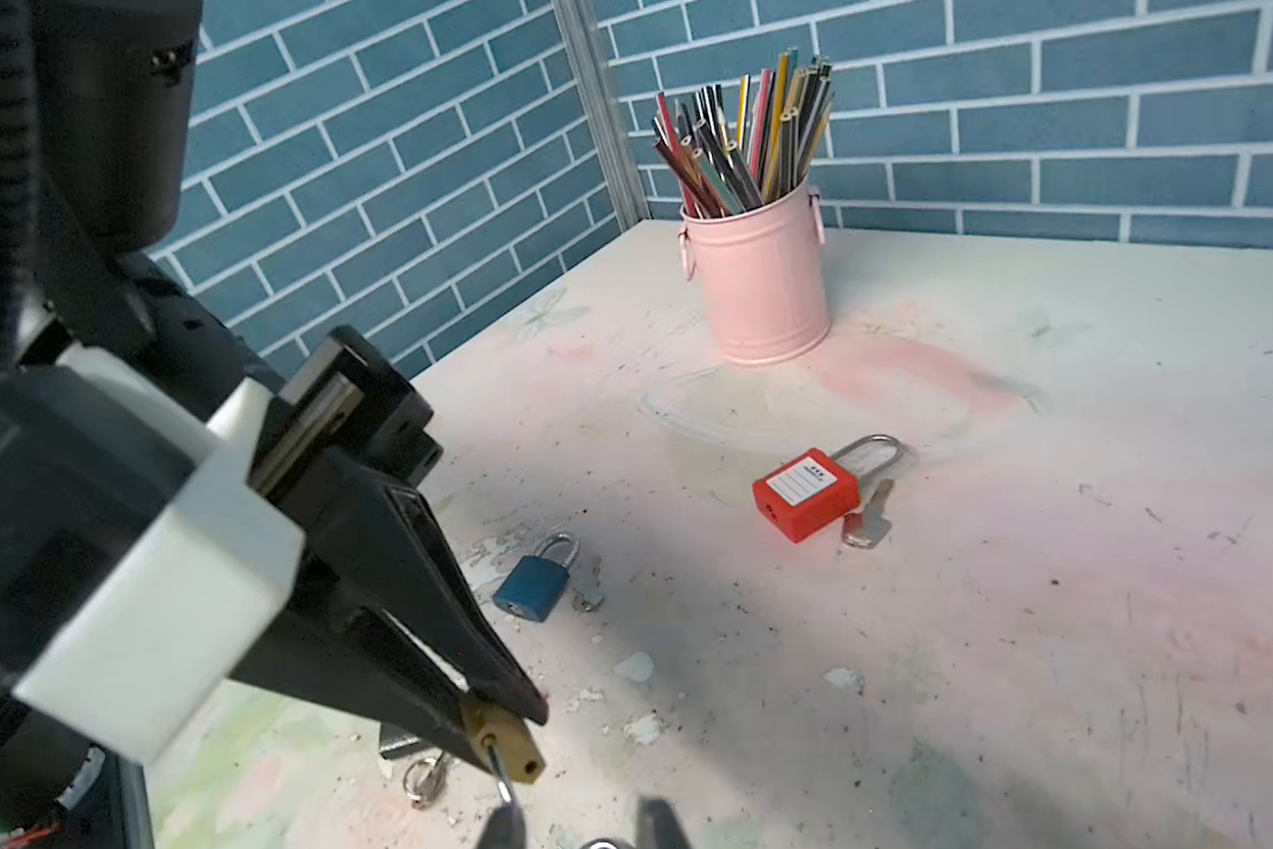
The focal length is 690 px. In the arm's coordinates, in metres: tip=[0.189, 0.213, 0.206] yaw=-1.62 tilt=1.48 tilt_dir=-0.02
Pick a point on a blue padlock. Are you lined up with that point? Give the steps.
Blue padlock: pixel (535, 582)
Spot straight below the gripper: below the picture
Gap right in the picture ≈ -0.082 m
Gap up in the picture ≈ 0.262 m
Picture right, in the arm's axes = (cos(yaw), sin(yaw)) = (cos(-1.62), sin(-1.62)) = (-0.049, -0.999)
Picture up, in the arm's axes = (-sin(yaw), cos(yaw)) = (0.999, -0.049)
Move = gap right * picture right + gap up * picture up = -0.082 * (-0.049, -0.999) + 0.262 * (0.999, -0.049) = (0.266, 0.069) m
Goal = tip + move = (0.189, 0.213) + (0.266, 0.069) = (0.455, 0.282) m
Distance to move = sqrt(0.266^2 + 0.069^2) = 0.275 m
Lined up (within 0.02 m)? 0.275 >= 0.02, so no
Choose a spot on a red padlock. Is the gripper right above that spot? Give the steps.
Red padlock: pixel (810, 493)
Spot straight below the gripper: below the picture
Gap right in the picture ≈ 0.085 m
Gap up in the picture ≈ 0.260 m
Picture right, in the arm's axes = (cos(yaw), sin(yaw)) = (cos(-1.62), sin(-1.62)) = (-0.049, -0.999)
Picture up, in the arm's axes = (-sin(yaw), cos(yaw)) = (0.999, -0.049)
Move = gap right * picture right + gap up * picture up = 0.085 * (-0.049, -0.999) + 0.260 * (0.999, -0.049) = (0.256, -0.098) m
Goal = tip + move = (0.189, 0.213) + (0.256, -0.098) = (0.445, 0.115) m
Distance to move = sqrt(0.256^2 + (-0.098)^2) = 0.274 m
Lined up (within 0.02 m)? 0.274 >= 0.02, so no
